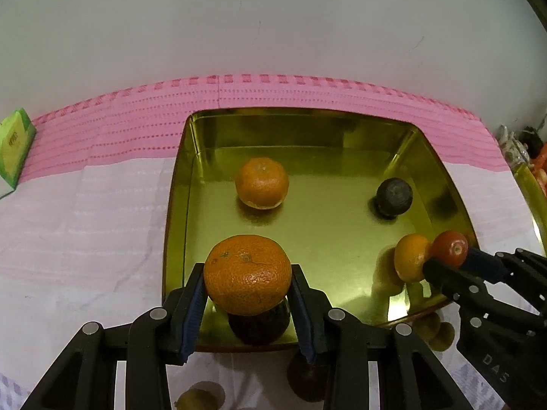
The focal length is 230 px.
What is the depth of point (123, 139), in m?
0.236
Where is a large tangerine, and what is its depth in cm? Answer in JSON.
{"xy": [247, 273], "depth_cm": 9.6}
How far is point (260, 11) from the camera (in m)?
0.219
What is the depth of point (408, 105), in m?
0.286
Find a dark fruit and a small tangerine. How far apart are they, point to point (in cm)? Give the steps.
Dark fruit: pixel (393, 195), depth: about 17.5 cm
Small tangerine: pixel (262, 183), depth: about 16.9 cm
Gap in the image plane: about 11.8 cm
Depth gap = 17.5 - 16.9 = 0.6 cm
Straight-line distance = sqrt(gap in the image plane^2 + depth gap^2) = sqrt(11.8^2 + 0.6^2) = 11.8 cm
